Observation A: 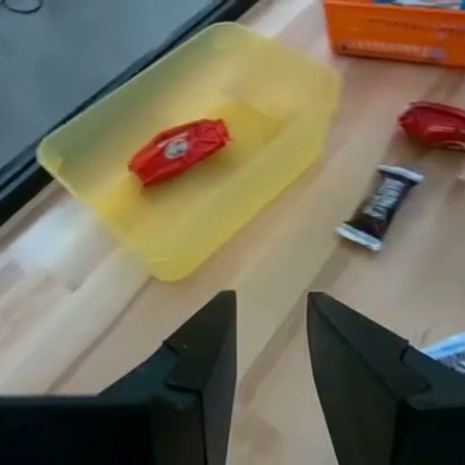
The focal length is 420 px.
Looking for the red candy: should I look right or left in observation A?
right
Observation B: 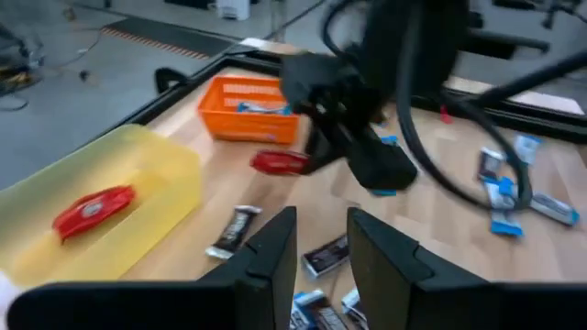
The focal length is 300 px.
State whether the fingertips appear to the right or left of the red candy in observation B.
right
